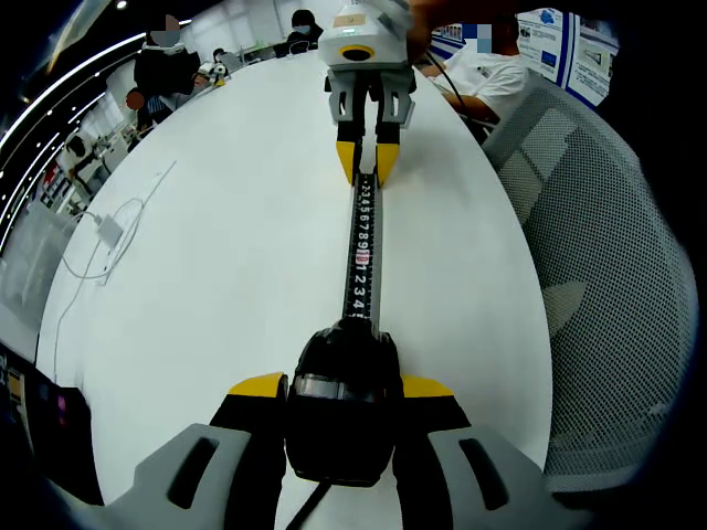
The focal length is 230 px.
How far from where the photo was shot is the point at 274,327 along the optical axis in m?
0.182

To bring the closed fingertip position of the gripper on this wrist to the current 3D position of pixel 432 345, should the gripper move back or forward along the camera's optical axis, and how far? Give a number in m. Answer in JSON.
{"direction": "forward", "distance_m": 0.048}

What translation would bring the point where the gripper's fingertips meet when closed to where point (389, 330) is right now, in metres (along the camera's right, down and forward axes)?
(0.029, -0.010, 0.058)

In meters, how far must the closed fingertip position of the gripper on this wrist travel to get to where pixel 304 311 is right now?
0.084

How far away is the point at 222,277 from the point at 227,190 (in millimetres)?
143

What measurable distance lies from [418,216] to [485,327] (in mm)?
123

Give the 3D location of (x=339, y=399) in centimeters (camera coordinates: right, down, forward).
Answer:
(-0.3, 4.9, 7.8)

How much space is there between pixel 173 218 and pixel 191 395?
0.829 ft

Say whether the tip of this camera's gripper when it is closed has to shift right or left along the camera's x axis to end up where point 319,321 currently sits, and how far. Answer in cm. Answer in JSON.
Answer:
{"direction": "left", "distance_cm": 2.5}

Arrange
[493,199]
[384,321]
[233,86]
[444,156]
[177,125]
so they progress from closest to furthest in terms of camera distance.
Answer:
[384,321] → [493,199] → [444,156] → [177,125] → [233,86]

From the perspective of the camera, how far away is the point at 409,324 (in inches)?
6.84

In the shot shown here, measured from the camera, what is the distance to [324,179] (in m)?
0.262

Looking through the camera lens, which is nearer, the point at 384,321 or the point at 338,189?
the point at 384,321

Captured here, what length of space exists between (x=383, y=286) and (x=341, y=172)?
0.153 meters

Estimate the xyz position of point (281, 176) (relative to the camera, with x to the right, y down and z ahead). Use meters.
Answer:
(-0.085, -0.118, 0.276)

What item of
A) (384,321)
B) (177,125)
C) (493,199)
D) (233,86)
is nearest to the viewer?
(384,321)

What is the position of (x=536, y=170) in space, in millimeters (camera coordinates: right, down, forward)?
(234, -121, 199)

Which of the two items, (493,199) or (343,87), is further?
(493,199)

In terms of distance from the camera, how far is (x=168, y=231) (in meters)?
0.259

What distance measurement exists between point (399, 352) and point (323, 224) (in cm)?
13.8

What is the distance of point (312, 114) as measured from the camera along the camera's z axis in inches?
14.63

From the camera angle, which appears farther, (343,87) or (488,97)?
(488,97)

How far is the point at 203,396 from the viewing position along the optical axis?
0.501ft

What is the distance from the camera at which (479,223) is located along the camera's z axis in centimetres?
21.0

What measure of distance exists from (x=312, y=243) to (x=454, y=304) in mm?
139

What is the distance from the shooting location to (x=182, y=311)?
0.194m

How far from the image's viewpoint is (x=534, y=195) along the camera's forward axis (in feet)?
0.670
